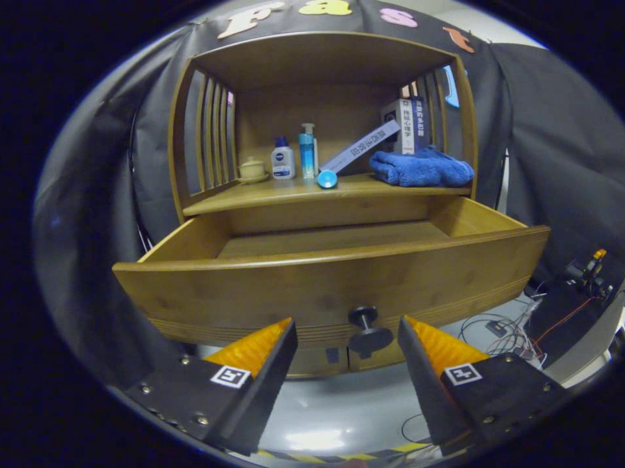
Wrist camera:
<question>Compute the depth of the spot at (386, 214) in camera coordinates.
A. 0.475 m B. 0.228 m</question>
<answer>A. 0.475 m</answer>
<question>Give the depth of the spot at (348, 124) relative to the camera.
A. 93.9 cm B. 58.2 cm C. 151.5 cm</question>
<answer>B. 58.2 cm</answer>
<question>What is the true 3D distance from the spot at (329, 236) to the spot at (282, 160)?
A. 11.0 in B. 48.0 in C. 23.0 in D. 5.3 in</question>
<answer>A. 11.0 in</answer>
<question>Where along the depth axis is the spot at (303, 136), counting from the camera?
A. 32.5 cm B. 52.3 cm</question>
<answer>B. 52.3 cm</answer>
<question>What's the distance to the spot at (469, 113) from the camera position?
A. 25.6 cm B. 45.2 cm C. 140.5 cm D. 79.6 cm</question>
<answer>A. 25.6 cm</answer>
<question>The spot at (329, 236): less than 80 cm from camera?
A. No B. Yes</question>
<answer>B. Yes</answer>
